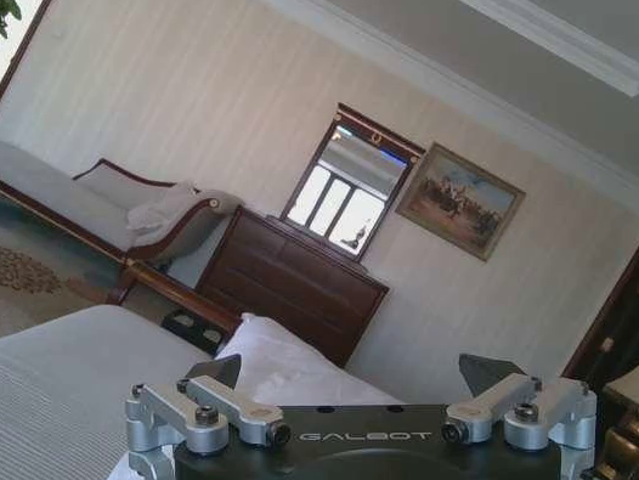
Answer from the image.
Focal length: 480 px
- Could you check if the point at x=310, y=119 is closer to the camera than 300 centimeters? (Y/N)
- N
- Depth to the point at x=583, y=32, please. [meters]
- about 2.566 meters
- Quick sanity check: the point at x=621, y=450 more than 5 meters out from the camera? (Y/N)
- N
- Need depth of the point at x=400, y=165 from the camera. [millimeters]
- about 3631 millimeters
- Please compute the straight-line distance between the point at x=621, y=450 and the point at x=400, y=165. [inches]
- about 88.9 inches
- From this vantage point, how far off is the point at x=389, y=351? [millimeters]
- about 3687 millimeters
